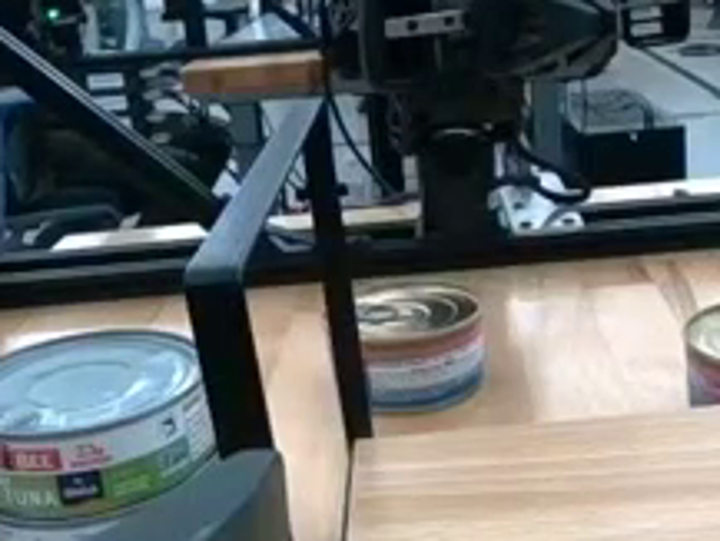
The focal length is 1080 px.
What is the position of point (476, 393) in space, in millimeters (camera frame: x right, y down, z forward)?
(65, 68, 594)

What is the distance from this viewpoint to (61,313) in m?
0.842

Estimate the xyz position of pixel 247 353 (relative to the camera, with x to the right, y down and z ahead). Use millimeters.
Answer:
(-21, 16, 214)

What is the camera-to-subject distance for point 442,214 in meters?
0.776

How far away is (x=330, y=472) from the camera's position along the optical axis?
1.553ft

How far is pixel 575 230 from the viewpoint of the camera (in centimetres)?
79.2

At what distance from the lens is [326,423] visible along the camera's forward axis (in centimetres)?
52.3

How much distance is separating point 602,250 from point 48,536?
1.689 feet

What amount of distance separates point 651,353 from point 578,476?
261 mm

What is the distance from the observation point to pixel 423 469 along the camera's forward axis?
37.6 centimetres

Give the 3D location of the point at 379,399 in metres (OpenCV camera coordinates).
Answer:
(0.012, 0.071, 0.591)

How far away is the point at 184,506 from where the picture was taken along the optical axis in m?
0.091

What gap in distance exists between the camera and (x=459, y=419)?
572 millimetres

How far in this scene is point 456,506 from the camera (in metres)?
0.353
